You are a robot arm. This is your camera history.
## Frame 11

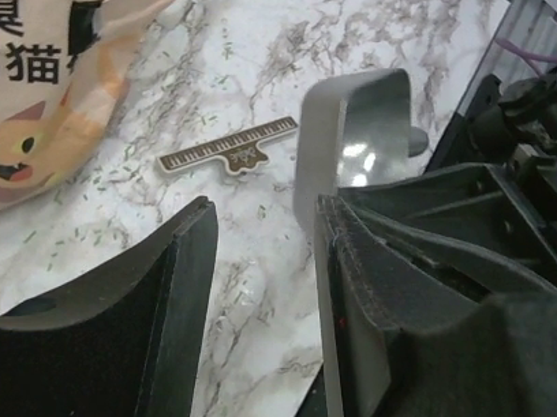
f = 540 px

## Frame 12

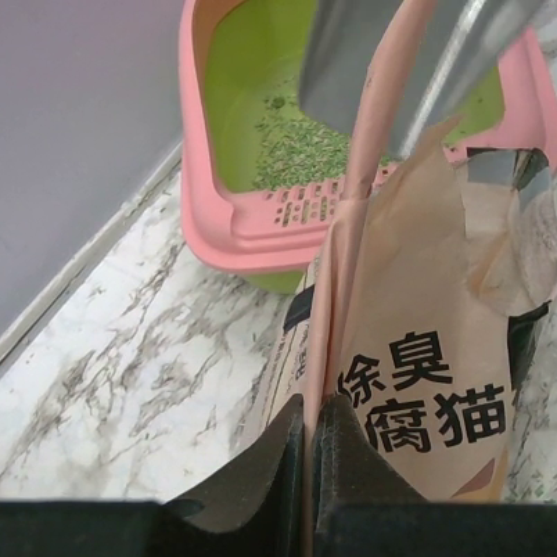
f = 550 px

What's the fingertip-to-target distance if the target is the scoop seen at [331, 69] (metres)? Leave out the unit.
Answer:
0.14
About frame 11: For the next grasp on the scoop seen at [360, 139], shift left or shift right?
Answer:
right
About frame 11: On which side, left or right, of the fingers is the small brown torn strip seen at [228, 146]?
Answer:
left
